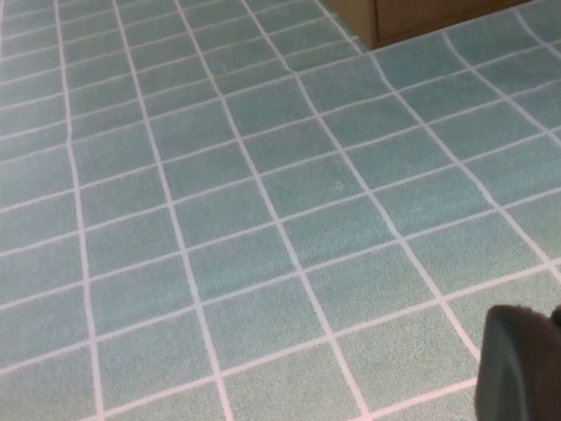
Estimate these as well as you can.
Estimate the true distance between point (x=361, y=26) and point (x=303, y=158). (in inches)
roughly 5.0 inches
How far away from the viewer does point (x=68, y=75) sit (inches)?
roughly 19.8 inches
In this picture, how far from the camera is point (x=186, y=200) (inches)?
roughly 14.7 inches
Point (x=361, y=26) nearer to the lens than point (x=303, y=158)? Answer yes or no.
no
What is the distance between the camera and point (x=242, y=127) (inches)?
roughly 16.5 inches
